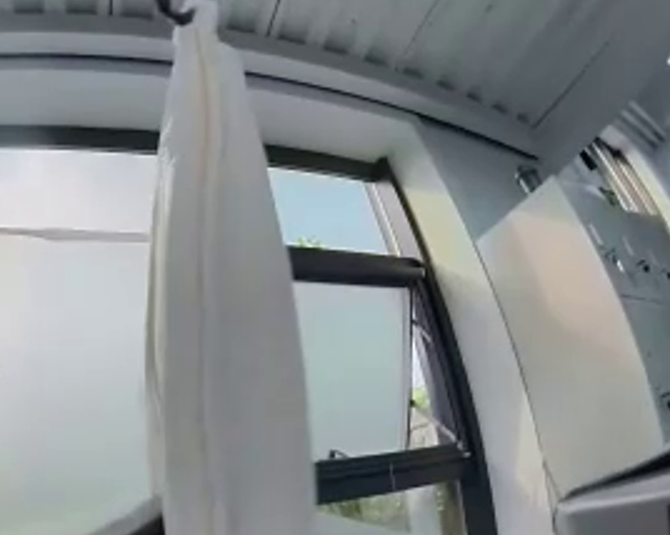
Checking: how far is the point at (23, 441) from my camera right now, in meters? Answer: 0.706 m
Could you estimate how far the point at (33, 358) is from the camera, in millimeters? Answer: 829 mm
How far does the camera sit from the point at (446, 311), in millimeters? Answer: 1607 mm
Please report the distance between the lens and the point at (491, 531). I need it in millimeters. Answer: 1216 mm
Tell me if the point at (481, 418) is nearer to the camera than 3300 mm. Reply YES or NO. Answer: YES
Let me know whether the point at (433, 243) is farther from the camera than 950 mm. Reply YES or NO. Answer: YES
